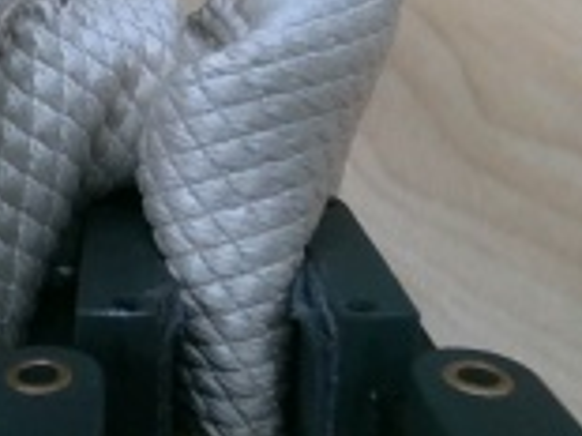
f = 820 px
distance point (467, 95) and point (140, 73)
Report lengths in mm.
The straight-line distance between point (467, 95) and point (140, 73) is 115 mm.
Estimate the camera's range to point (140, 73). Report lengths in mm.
In this image, the depth of point (140, 73) is roughly 83 mm.
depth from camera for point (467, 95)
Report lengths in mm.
The camera is separated from point (467, 95) by 184 mm.
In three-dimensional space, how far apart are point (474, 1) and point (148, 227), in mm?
Taking depth into account, point (474, 1) and point (148, 227) are 133 mm apart.
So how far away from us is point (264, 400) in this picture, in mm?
Point (264, 400) lies at roughly 85 mm from the camera.
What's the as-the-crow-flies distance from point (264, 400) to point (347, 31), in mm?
The distance from point (264, 400) to point (347, 31) is 38 mm.
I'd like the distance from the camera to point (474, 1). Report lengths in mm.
The camera's distance to point (474, 1) comes out to 197 mm.
